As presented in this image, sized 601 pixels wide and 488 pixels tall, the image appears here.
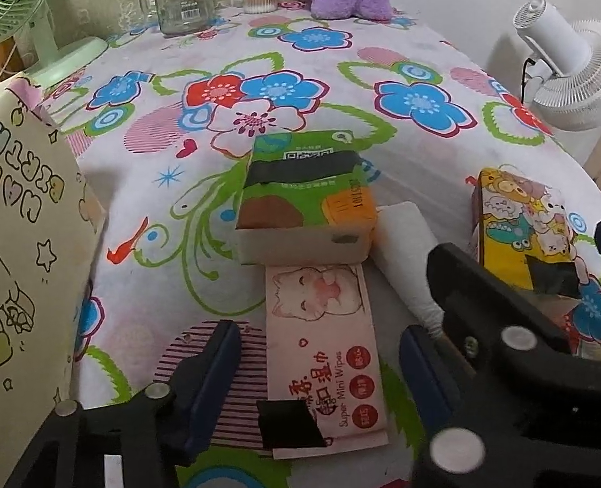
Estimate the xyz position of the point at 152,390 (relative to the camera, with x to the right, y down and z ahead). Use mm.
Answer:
(-38, 37, 72)

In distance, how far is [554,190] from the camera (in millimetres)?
139

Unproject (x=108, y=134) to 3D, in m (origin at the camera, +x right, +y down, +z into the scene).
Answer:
(-0.153, -0.086, 0.219)

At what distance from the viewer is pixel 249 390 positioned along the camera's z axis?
0.369 ft

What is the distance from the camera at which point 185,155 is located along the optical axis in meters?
0.194

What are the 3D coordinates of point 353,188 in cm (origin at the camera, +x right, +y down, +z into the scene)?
(2.2, -2.3, 13.2)

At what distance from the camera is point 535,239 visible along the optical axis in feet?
0.388

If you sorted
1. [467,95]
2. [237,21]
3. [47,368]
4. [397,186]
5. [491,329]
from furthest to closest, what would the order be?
[237,21], [467,95], [397,186], [47,368], [491,329]

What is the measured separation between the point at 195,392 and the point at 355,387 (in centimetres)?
5.5

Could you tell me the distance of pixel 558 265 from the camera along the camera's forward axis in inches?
4.32

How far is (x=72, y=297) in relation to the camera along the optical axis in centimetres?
12.0

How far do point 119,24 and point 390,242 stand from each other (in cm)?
60.8

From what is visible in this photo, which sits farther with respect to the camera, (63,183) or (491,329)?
(63,183)

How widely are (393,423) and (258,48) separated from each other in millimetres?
347

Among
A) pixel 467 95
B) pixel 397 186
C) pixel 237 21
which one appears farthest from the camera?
pixel 237 21

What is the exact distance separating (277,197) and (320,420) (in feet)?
0.283

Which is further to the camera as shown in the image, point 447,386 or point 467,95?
point 467,95

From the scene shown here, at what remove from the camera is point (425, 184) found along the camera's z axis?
0.567ft

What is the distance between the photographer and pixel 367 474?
3.62 inches

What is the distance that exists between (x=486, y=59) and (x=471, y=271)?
0.769 meters

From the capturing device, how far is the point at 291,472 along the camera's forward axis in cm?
9.4

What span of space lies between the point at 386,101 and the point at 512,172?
0.107 m

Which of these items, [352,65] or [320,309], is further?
[352,65]
